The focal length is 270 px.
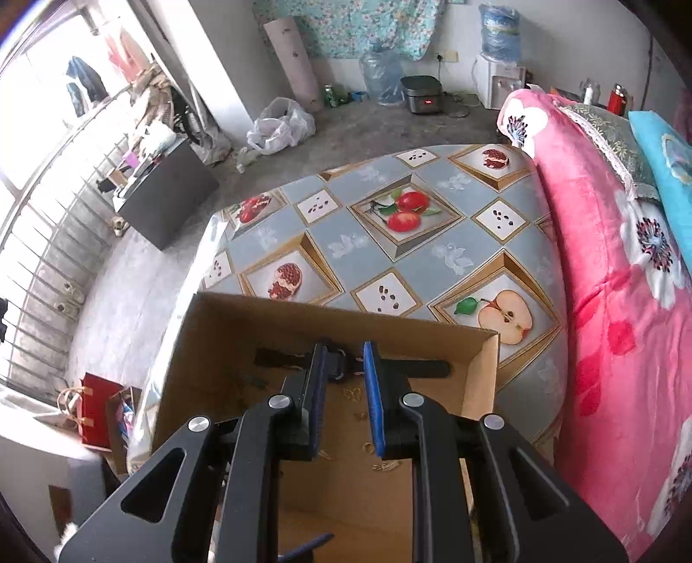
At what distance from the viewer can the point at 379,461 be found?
0.787 ft

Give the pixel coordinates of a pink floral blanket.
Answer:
(614, 282)

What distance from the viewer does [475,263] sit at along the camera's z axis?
0.32 metres

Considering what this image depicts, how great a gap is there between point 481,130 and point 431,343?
59.32 inches

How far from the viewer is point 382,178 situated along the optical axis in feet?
1.42

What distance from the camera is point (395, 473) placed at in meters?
0.23

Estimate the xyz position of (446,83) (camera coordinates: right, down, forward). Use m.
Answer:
(0.726, -1.419, 1.360)

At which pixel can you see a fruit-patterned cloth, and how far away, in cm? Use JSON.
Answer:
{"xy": [402, 217], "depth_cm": 38.4}

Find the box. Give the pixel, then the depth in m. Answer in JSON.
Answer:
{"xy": [268, 316], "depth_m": 0.267}

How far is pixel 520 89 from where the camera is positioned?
0.44 metres

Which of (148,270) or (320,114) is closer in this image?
(148,270)

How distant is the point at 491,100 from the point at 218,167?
1.91 m

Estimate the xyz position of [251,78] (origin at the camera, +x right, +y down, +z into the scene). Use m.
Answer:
(-0.585, -1.331, 1.246)

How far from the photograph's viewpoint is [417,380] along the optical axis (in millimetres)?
271

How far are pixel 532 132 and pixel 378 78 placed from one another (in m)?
1.40

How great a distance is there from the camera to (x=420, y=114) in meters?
1.34

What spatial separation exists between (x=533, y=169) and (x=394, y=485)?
54.1 cm

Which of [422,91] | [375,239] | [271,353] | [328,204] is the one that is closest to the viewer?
[271,353]

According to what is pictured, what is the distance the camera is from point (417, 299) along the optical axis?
0.32 m

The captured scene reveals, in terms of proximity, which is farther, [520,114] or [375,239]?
[520,114]

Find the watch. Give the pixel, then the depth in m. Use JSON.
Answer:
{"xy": [428, 368], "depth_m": 0.271}
